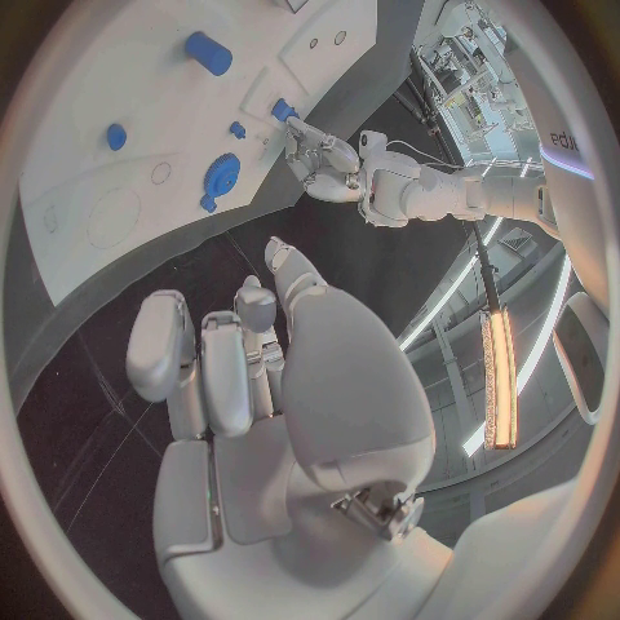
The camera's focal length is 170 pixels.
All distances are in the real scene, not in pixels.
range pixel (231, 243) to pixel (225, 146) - 75 cm
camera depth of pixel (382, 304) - 117 cm
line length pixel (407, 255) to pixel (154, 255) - 130 cm
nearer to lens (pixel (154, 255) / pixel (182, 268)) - pixel (154, 255)
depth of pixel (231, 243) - 86 cm
